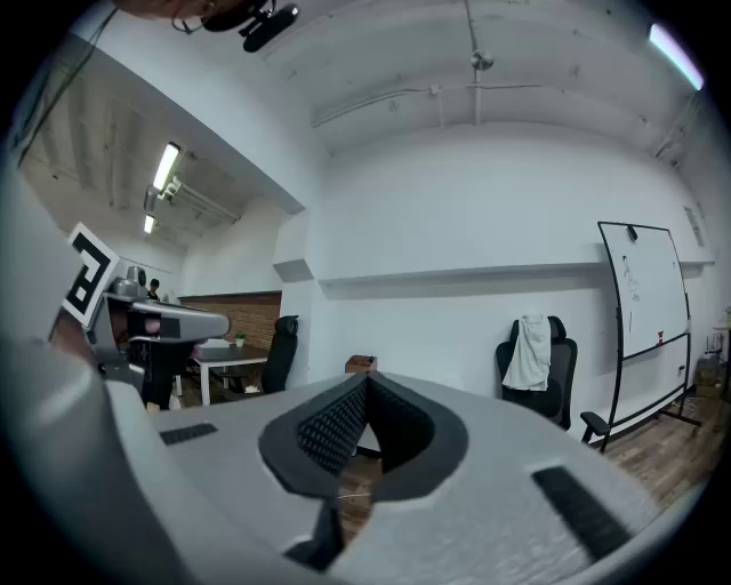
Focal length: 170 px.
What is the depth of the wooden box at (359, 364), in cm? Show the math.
True span ≈ 21.6 cm
Endpoints: (346, 364), (376, 364)
Span in the image = 376 − 346 = 30 px
Depth = focal length × true span ÷ span in the image = 170 × 21.6 ÷ 30 = 122.4 cm
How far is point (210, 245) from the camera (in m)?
3.11
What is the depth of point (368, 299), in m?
1.44
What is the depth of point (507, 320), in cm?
100.1
